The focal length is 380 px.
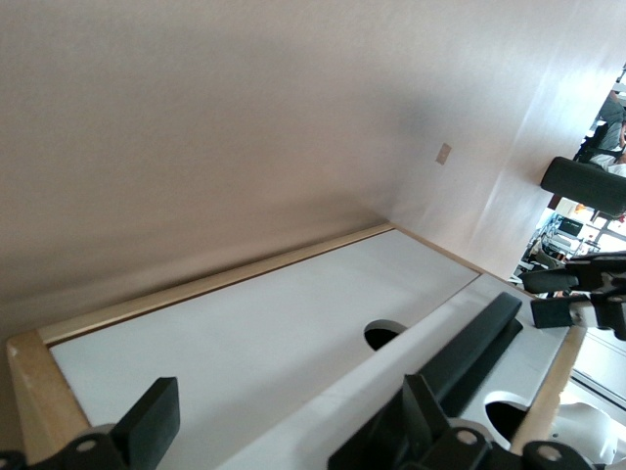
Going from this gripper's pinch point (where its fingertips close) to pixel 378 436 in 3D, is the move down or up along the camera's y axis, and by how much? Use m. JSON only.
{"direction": "down", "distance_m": 0.025}

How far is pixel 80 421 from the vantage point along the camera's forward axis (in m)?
0.157

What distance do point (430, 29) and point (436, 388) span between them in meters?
0.288

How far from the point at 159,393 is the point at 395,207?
0.343m

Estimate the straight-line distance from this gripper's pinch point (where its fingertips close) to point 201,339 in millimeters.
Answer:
73

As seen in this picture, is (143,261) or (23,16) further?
(143,261)

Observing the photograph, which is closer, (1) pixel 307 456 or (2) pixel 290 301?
(1) pixel 307 456

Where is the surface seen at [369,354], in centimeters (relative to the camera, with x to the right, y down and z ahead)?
(3.3, 7.1, 23.3)

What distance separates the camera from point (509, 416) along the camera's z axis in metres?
0.215

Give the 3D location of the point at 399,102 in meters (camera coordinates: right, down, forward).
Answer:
(0.075, -0.123, 0.338)

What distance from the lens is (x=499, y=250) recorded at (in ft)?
3.422

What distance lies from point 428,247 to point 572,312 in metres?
0.148

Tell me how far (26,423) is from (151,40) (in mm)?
193

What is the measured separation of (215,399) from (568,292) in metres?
0.306

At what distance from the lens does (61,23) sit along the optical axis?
0.143 meters

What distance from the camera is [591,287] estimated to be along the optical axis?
31.1 cm

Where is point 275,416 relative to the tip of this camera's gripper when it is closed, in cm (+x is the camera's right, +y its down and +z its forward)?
(-0.9, 2.2, 1.5)

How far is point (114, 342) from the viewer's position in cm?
19.6

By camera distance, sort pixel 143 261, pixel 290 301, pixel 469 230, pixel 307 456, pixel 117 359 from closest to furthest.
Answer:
pixel 307 456
pixel 117 359
pixel 143 261
pixel 290 301
pixel 469 230

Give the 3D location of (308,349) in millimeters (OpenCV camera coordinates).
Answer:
(-4, 65, 226)

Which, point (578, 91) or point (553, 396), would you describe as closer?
point (553, 396)

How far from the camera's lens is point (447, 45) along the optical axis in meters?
0.354

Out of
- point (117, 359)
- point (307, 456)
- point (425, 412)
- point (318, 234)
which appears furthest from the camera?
point (318, 234)

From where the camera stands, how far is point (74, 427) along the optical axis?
0.155 m

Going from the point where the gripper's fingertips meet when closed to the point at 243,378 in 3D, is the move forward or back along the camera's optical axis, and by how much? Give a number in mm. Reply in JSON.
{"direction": "forward", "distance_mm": 31}

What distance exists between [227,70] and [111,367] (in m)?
0.162

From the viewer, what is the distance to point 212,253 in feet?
0.843
